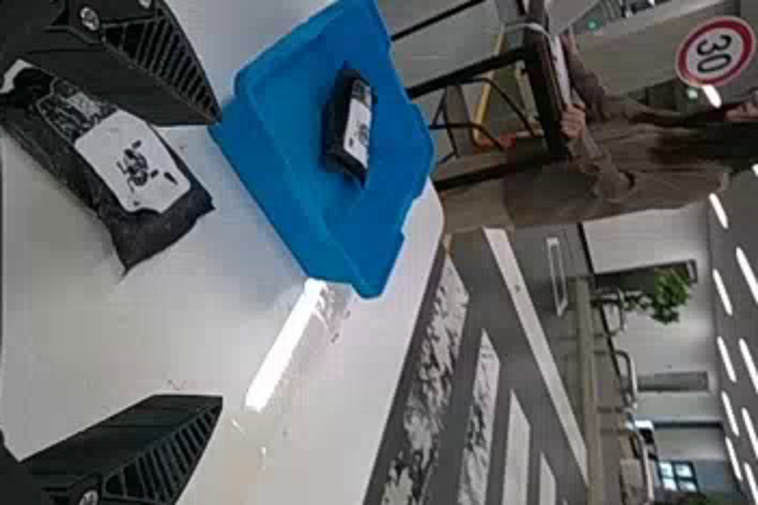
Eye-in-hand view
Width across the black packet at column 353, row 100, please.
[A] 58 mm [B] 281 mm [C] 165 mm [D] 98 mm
[A] 58 mm
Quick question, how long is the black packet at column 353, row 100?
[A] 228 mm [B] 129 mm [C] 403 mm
[B] 129 mm
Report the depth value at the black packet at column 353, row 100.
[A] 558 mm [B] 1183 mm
[A] 558 mm
